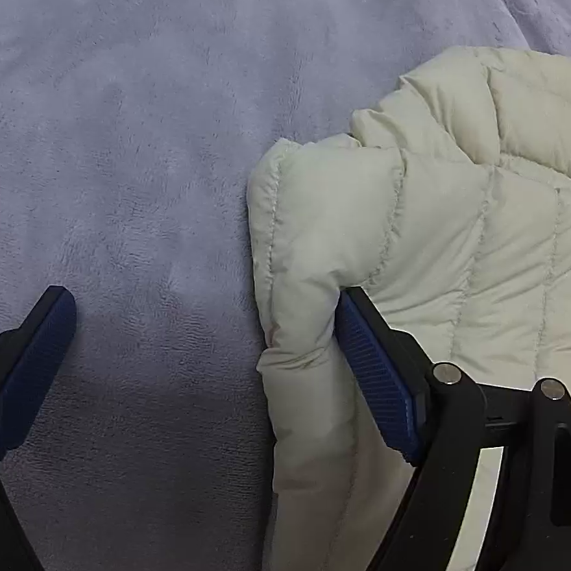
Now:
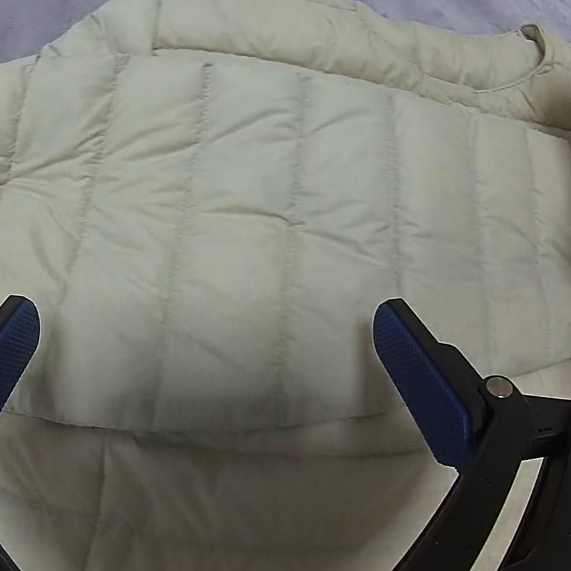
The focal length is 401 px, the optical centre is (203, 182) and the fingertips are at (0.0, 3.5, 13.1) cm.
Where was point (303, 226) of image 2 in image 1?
out of view
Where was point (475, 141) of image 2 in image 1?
out of view
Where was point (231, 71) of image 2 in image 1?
out of view
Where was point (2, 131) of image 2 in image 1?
[374, 255]
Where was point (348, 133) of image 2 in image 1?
out of view
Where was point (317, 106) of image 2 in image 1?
out of view
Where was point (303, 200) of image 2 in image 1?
out of view
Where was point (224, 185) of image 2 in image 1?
[569, 325]
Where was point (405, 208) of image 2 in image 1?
out of view
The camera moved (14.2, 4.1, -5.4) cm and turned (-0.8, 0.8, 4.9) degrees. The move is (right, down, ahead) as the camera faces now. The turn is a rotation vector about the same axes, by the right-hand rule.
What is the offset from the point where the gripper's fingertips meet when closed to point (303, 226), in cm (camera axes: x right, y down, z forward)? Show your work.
Match in image 1: out of view, so can't triangulate
Depth ≈ 14.7 cm
Right of the camera = (x − centre x) × depth ÷ focal length = (303 − 203) × 14.7 ÷ 401 = 3.7 cm
Down from the camera = (y − centre y) × depth ÷ focal length = (226 − 182) × 14.7 ÷ 401 = 1.6 cm
From the fingertips = (right, down, depth) − fingertips = (3.7, 1.6, 14.7) − (0.0, 3.5, 13.1) = (3.7, -1.9, 1.6) cm
Between the fingers? no
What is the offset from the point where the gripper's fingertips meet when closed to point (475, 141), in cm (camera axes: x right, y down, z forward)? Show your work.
Match in image 1: out of view, so can't triangulate
Depth ≈ 16.3 cm
Right of the camera ≈ 13.4 cm
Down from the camera ≈ -2.0 cm
From the fingertips = (right, down, depth) − fingertips = (13.4, -2.0, 16.3) − (0.0, 3.5, 13.1) = (13.4, -5.5, 3.2) cm
Between the fingers? no
